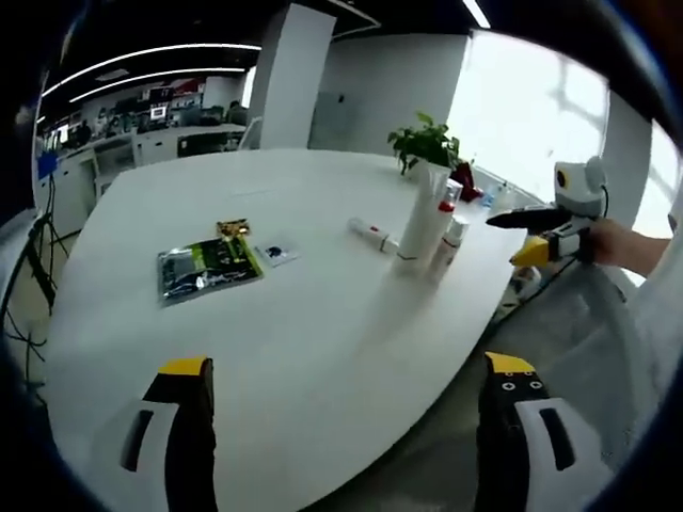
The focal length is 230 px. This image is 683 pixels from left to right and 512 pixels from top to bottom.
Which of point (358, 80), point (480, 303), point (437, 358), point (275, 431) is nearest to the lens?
point (275, 431)

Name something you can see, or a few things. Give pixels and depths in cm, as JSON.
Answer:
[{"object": "green foil packet", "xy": [209, 266], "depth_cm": 29.3}, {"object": "gold sachet", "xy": [232, 228], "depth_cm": 38.6}, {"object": "small white tube", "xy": [374, 234], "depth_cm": 42.4}, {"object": "potted plant", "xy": [425, 140], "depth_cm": 90.4}, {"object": "white table", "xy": [319, 320], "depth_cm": 26.7}, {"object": "small dark sachet", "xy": [280, 255], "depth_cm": 35.6}]

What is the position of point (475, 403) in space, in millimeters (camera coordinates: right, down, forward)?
(154, 177, 194)

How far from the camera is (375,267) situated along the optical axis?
1.254 ft

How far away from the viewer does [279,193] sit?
22.41 inches

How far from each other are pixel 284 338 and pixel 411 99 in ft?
9.744

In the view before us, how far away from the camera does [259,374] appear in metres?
0.191

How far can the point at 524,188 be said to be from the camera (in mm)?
1696

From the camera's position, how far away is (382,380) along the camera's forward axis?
0.703 feet

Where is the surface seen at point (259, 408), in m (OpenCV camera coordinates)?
(-0.079, 0.140, 0.162)

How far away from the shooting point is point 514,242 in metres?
0.708

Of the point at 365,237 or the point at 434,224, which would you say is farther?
the point at 365,237

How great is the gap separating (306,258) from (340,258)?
0.058 metres

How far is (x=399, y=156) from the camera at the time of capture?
1009 mm

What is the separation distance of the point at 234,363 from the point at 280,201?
0.418 m

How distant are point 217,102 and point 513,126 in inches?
209.70

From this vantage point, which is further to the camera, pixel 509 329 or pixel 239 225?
pixel 239 225

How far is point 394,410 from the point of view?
18.6 cm
